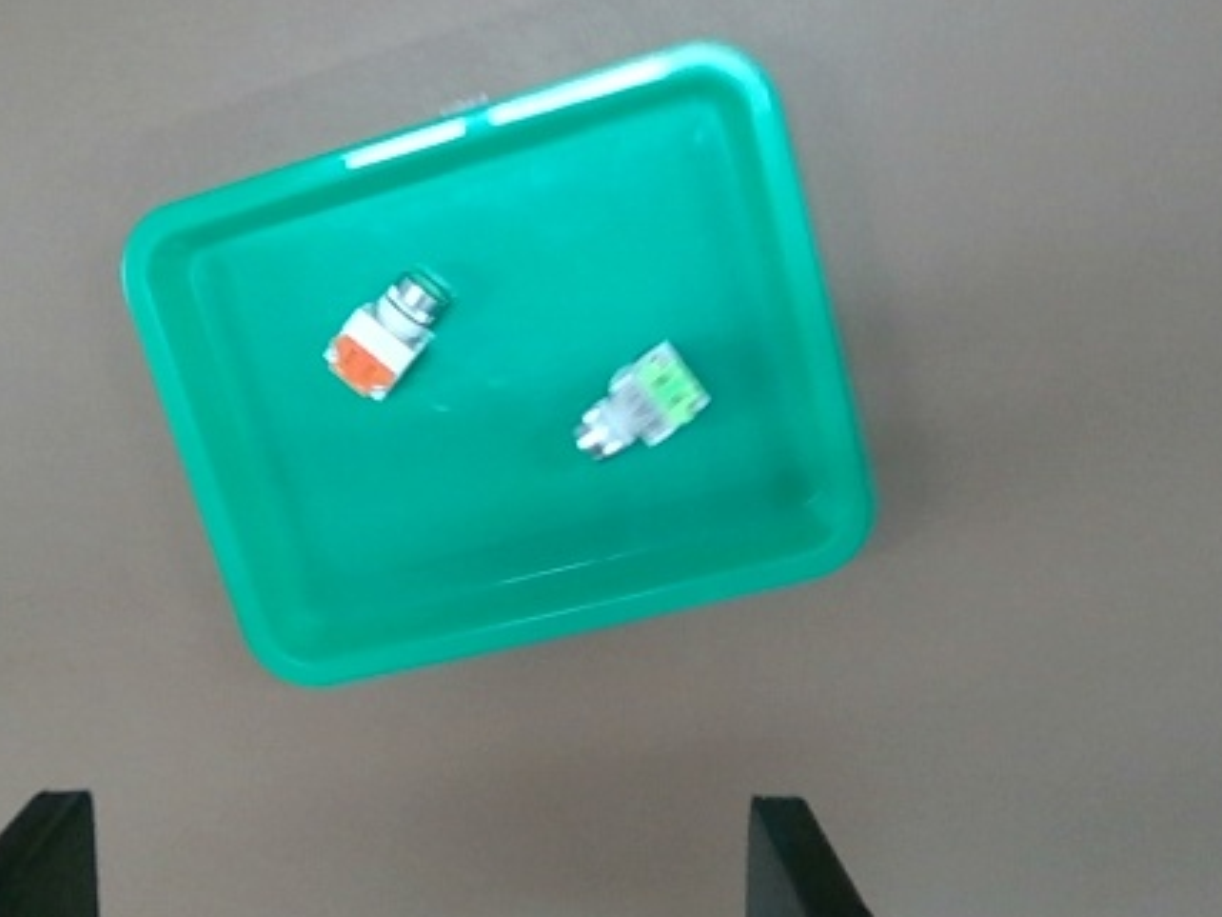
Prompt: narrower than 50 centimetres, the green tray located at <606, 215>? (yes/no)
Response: yes

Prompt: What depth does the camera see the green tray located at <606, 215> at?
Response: 54.7 centimetres

